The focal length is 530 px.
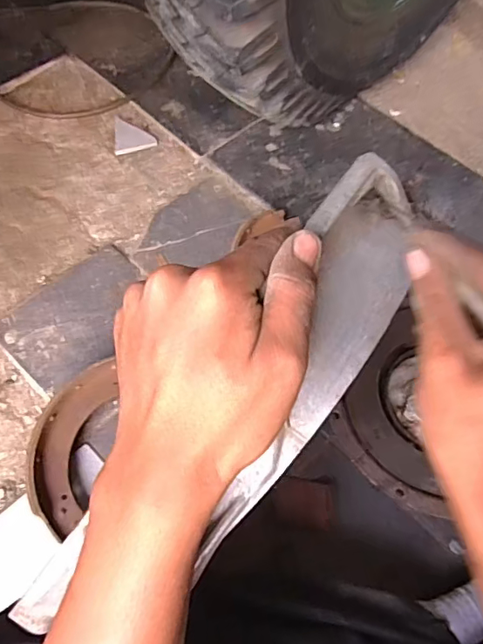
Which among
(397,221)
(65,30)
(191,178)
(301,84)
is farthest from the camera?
(65,30)

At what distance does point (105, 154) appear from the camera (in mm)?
832

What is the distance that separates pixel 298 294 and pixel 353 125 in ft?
2.430

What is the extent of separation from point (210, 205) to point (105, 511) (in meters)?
0.612

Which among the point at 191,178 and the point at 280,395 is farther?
the point at 191,178

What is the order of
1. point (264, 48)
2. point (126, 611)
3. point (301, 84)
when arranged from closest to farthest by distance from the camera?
point (126, 611), point (264, 48), point (301, 84)

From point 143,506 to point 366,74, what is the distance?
0.777 m

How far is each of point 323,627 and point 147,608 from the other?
232mm

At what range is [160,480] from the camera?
0.710 feet

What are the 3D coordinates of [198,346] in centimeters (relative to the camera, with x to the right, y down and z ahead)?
(-1.8, 1.0, 21.7)

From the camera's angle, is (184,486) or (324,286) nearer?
(184,486)

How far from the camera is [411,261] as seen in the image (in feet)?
0.936

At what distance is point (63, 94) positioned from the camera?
0.880 m

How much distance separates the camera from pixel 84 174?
0.807 metres

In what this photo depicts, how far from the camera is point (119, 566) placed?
0.701 feet

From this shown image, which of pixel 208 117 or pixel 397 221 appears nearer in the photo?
pixel 397 221

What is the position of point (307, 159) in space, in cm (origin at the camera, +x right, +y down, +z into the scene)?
(10.1, -24.9, 84.3)

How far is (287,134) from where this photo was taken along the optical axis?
860 millimetres

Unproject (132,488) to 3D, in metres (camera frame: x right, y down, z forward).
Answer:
(-0.046, 0.070, 0.219)

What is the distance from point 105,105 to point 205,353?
2.560 feet

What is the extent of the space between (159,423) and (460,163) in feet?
2.625

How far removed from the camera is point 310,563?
52.3 cm

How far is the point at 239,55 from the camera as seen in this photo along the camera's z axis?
0.605 metres
